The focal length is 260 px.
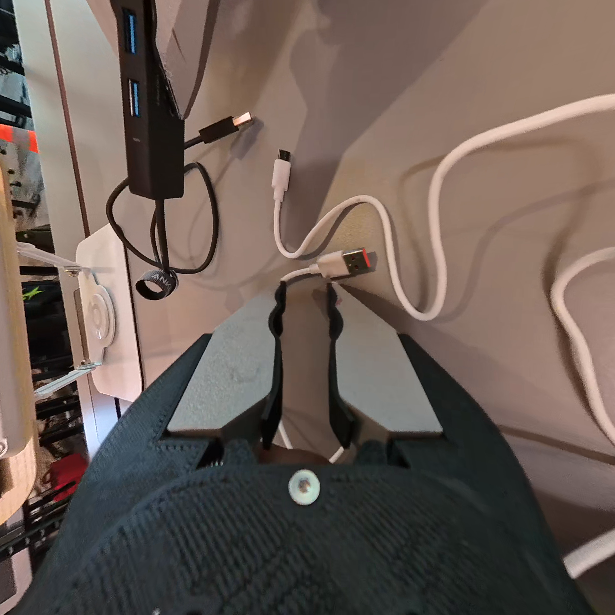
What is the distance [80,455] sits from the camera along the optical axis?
2.963 m

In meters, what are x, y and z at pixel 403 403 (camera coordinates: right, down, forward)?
(0.026, 0.026, 0.070)

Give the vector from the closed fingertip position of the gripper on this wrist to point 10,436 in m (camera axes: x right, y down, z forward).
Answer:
(-0.233, 0.116, 0.051)

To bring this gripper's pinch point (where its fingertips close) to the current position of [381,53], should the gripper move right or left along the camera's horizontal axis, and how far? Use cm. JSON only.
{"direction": "right", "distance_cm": 3.8}

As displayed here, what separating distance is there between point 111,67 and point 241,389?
1.373 feet

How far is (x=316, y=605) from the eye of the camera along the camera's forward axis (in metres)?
0.037

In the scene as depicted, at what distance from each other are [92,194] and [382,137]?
1.318ft

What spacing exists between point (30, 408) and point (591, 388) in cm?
37.1

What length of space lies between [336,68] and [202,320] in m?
0.207

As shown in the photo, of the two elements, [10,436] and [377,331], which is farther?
[10,436]

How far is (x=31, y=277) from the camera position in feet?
8.053

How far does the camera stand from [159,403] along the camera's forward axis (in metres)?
0.070

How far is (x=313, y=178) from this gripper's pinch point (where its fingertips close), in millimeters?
66

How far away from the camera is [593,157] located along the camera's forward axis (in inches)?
3.72

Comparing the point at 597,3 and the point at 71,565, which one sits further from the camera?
the point at 597,3

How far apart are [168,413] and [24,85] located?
5.144 meters

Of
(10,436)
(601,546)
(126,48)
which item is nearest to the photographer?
(601,546)

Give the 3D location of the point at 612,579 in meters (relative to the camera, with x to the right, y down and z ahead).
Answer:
(0.119, 0.107, 0.101)

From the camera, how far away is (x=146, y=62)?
0.099m

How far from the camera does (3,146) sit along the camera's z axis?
389.8cm

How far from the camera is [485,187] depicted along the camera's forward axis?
0.113 m

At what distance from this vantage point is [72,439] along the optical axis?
3.007 metres

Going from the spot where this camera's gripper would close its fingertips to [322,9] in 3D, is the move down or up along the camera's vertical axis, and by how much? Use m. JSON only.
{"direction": "up", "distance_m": 0.155}

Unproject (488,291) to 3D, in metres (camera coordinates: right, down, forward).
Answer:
(0.081, -0.007, 0.116)

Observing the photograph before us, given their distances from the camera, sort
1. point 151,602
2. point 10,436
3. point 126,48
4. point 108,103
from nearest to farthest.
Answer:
point 151,602 → point 126,48 → point 10,436 → point 108,103

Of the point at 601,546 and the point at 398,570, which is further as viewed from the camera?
the point at 601,546

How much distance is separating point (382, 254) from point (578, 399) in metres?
0.101
